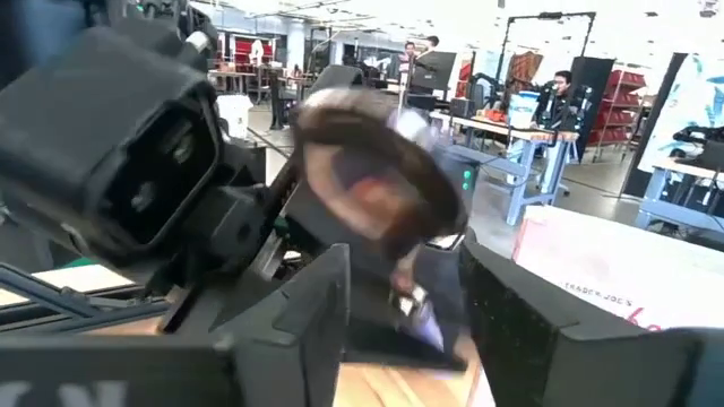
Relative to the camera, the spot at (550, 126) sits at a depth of 3.41 m.
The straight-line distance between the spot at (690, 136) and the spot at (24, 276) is 3.37 m.
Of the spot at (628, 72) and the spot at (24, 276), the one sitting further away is the spot at (628, 72).
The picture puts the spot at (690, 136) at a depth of 2.45 m.
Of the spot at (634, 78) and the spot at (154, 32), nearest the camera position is the spot at (154, 32).
